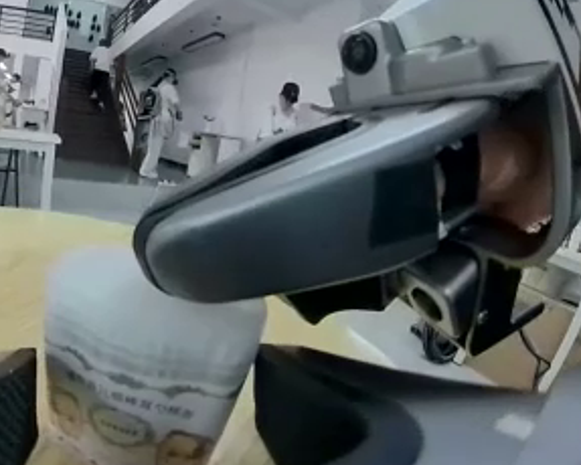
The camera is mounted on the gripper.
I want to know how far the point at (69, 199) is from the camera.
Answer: 253 cm
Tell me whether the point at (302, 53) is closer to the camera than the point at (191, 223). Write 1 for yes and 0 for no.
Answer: 0
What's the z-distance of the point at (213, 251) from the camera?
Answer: 7 cm
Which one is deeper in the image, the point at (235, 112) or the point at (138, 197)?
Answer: the point at (235, 112)
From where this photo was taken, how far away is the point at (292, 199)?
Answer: 7 cm
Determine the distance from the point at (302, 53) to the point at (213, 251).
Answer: 441 cm
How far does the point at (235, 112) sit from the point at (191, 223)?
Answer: 499 cm
